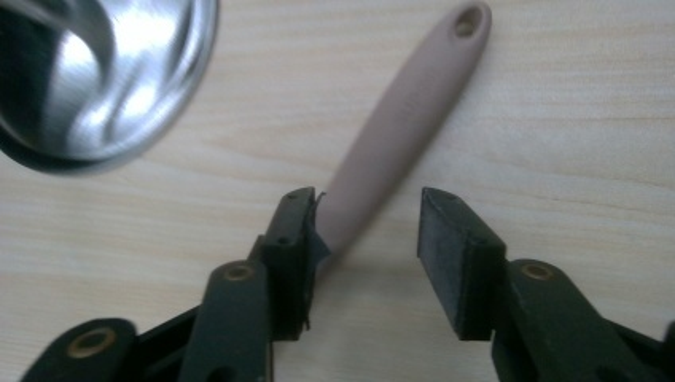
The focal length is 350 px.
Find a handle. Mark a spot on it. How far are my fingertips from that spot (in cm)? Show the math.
Where the fingertips would meet: pixel (364, 211), depth ≈ 11.2 cm
Handle: pixel (421, 97), depth ≈ 13.0 cm
Forward = object depth - fingertip depth = 13.0 - 11.2 = 1.8 cm
Right of the fingertips ≈ 2.3 cm
Down from the fingertips ≈ -4.2 cm
Total distance = sqrt(forward^2 + right^2 + down^2) = sqrt(1.8^2 + 2.3^2 + (-4.2)^2) = 5.1 cm
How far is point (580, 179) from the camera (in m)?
0.125
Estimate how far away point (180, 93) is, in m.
0.159
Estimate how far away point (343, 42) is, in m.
0.147
